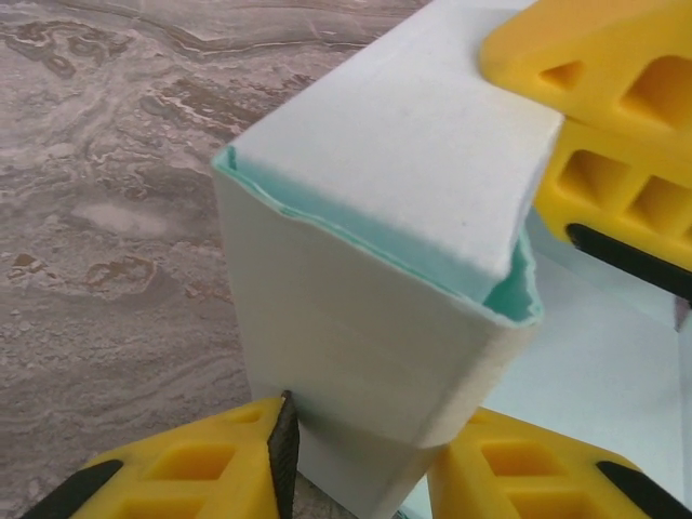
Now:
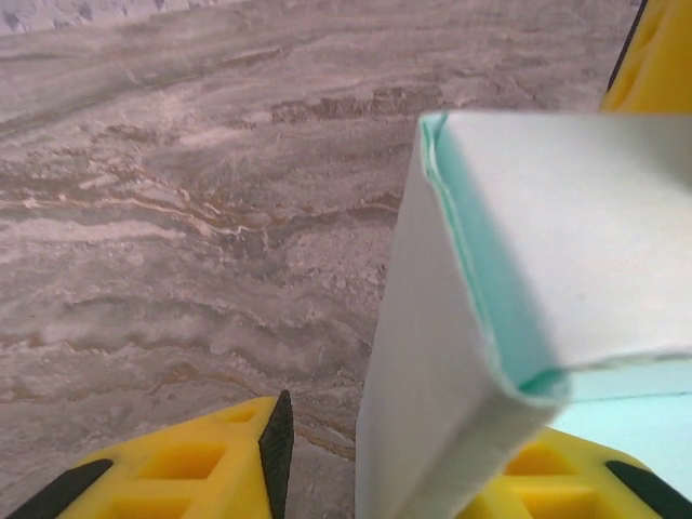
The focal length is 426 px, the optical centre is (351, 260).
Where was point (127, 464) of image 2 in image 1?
on the gripper
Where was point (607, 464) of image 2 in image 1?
on the gripper
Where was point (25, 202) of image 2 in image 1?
[231, 127]
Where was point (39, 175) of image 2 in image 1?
[240, 104]
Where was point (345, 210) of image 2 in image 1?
hidden
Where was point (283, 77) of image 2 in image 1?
hidden
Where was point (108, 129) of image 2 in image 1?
[296, 77]
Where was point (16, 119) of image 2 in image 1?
[218, 42]
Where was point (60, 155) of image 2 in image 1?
[256, 89]
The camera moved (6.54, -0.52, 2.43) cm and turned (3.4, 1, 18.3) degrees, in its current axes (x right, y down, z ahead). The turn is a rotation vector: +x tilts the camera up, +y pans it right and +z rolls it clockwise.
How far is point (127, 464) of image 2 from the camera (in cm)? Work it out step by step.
Same point in image 1: it moves with the camera, so can't triangulate
Estimated depth ≈ 6.2 cm
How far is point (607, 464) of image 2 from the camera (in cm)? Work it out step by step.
Same point in image 1: it moves with the camera, so can't triangulate
Estimated depth ≈ 6.1 cm
